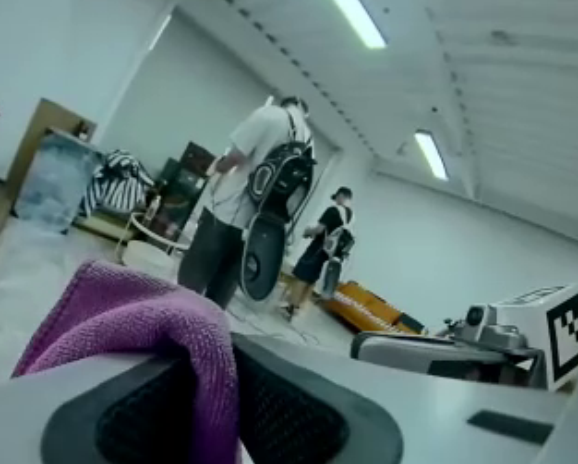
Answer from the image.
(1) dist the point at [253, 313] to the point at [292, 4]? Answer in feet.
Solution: 10.6 feet.
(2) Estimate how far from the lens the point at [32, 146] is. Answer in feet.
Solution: 5.9 feet.
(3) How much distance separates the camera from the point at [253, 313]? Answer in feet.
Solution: 10.1 feet.
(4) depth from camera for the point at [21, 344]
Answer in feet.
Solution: 2.7 feet.
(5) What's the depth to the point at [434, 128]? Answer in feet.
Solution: 11.0 feet.
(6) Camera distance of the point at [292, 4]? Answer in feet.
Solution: 7.4 feet.
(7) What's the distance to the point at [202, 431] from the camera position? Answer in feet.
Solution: 0.3 feet.
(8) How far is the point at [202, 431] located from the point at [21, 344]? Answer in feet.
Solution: 4.6 feet.
